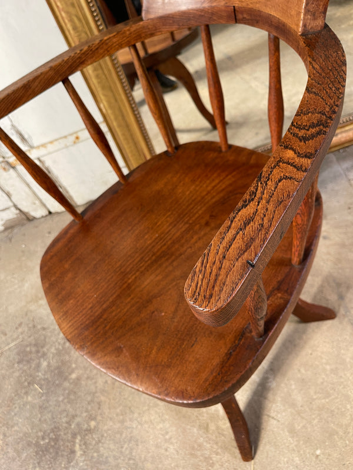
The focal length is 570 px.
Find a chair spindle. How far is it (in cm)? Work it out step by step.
Location: (215, 87)
Opposite edges: (204, 24), (225, 150)
Apparent size = √((225 - 204)² + (150 - 24)²) = 128 px
Actual size ≈ 20.9 cm
Depth = focal length · actual size / apparent size = 570 · 20.9 / 128 = 93.1 cm
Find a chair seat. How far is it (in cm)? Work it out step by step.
Location: (158, 271)
Opposite edges: (139, 389), (196, 142)
Apparent size = √((196 - 139)² + (389 - 142)²) = 253 px
Actual size ≈ 39.4 cm
Depth = focal length · actual size / apparent size = 570 · 39.4 / 253 = 88.8 cm
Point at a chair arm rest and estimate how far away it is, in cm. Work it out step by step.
Location: (272, 191)
Opposite edges: (206, 322), (342, 50)
Apparent size = √((342 - 206)² + (322 - 50)²) = 304 px
Actual size ≈ 34.7 cm
Depth = focal length · actual size / apparent size = 570 · 34.7 / 304 = 65.1 cm
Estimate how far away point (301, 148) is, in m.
0.670
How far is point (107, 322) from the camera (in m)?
0.855
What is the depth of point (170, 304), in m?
0.852
